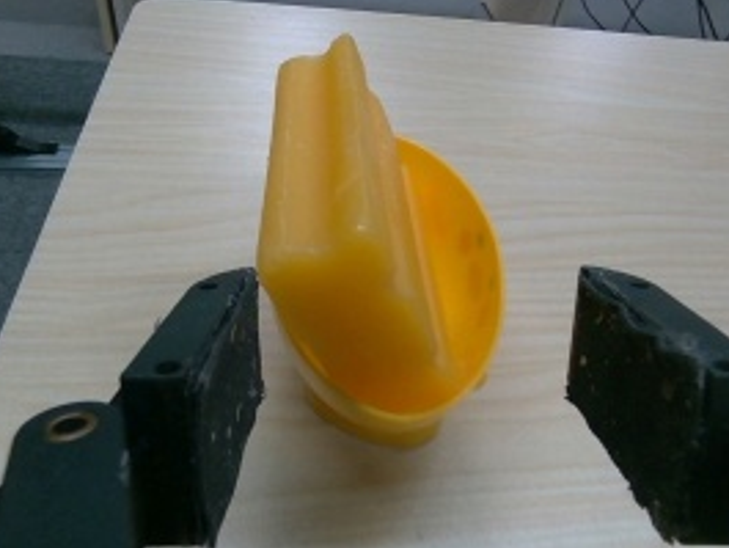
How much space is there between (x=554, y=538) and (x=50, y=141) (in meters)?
1.412

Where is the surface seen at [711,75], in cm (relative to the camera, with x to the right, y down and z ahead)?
(26.8, -15.3, 45.5)

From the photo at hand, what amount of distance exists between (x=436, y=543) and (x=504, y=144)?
235 millimetres

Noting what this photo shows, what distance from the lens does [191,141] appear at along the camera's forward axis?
1.034 ft

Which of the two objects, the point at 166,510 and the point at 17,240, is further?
the point at 17,240

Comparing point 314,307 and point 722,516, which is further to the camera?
point 314,307

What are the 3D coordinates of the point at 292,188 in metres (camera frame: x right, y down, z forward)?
(-0.017, -0.020, 0.142)

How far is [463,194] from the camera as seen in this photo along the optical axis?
0.718 feet

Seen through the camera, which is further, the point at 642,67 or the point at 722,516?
the point at 642,67

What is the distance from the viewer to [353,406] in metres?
0.159

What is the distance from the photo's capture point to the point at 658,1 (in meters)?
2.151

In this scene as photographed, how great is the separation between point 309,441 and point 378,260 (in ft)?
0.324

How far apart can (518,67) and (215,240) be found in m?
0.267

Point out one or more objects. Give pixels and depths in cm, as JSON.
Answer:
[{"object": "orange scoop", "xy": [378, 268], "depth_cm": 13.0}]

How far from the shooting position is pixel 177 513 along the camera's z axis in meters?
0.072

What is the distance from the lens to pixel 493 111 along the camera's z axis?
1.224ft

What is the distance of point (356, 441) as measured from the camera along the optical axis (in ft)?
0.679

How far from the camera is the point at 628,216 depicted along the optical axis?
0.316m
